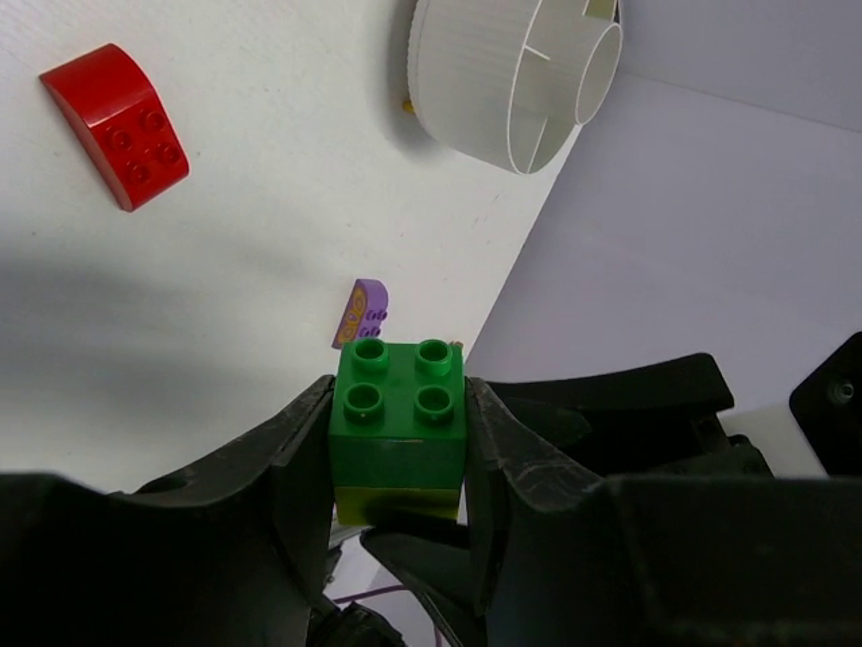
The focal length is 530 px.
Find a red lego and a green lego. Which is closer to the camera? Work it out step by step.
Red lego: pixel (109, 101), depth ≈ 20.3 cm
Green lego: pixel (399, 418), depth ≈ 11.9 cm
Comparison: 11.9 < 20.3
Closer: green lego
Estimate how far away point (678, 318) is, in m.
0.71
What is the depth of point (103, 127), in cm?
20.4
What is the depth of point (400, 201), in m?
0.44
